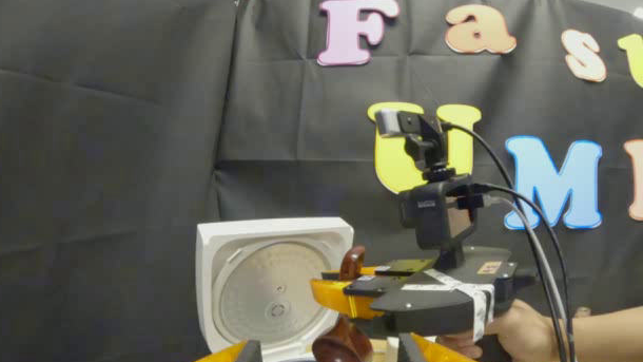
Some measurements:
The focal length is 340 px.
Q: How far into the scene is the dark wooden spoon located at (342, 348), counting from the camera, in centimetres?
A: 36.1 cm.
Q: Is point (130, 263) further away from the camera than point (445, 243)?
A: Yes.
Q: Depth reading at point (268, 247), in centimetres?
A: 42.7 cm.
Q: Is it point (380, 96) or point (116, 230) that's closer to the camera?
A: Point (116, 230).
